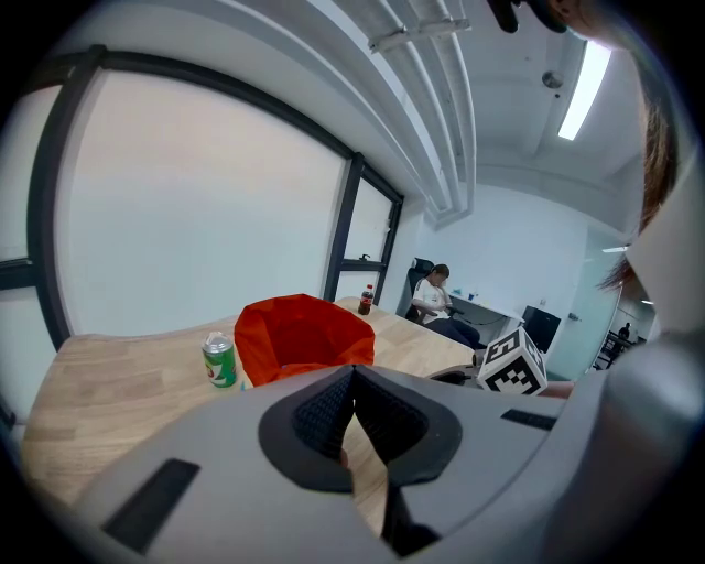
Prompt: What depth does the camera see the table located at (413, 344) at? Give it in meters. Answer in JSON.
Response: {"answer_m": 0.658}

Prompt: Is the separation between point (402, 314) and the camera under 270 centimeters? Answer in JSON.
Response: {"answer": true}

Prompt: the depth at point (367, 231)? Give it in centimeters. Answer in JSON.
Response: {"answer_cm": 158.8}

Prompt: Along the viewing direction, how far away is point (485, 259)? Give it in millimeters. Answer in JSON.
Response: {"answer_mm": 2049}

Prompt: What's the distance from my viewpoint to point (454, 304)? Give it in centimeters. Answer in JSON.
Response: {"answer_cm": 214.9}

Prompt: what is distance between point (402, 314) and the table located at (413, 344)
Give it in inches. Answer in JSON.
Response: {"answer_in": 55.3}

